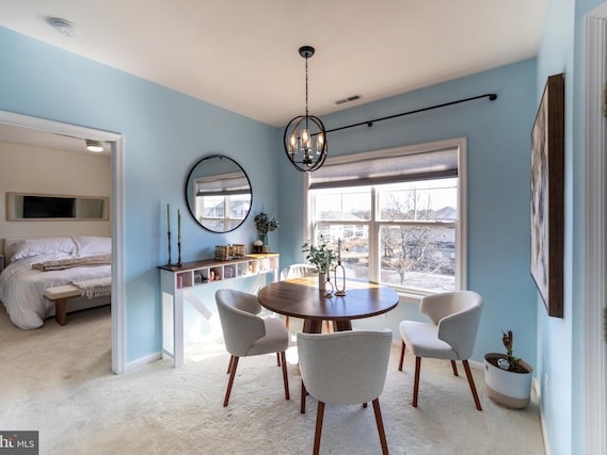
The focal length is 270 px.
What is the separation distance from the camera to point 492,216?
244cm

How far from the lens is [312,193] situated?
3.79 metres

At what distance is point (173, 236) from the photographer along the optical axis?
2892mm

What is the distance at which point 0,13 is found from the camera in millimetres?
1784

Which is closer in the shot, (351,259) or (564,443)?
(564,443)

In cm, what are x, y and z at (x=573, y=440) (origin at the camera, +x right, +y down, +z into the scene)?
(105, 83, 106)

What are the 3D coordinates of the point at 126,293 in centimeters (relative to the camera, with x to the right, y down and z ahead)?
(-162, 60, 253)

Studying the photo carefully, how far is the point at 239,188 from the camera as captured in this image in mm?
3539

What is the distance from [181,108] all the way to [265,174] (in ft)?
4.32

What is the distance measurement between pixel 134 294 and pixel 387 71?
3125mm

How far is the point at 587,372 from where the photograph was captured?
0.98 m

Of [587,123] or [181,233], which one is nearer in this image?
[587,123]

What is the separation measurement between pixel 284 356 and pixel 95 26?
8.95 ft

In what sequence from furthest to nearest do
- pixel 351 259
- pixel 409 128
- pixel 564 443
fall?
pixel 351 259 → pixel 409 128 → pixel 564 443

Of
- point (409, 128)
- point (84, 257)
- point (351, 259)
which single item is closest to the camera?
point (409, 128)

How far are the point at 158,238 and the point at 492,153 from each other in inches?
128

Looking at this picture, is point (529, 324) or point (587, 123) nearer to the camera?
point (587, 123)

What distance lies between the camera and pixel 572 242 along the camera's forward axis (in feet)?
3.58

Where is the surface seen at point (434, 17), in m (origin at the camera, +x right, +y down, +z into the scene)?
(0.87, -1.40, 1.82)

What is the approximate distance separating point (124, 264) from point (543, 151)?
318 centimetres

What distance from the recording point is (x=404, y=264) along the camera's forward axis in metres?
3.02

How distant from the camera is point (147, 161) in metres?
2.68

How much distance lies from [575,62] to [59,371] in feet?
13.3
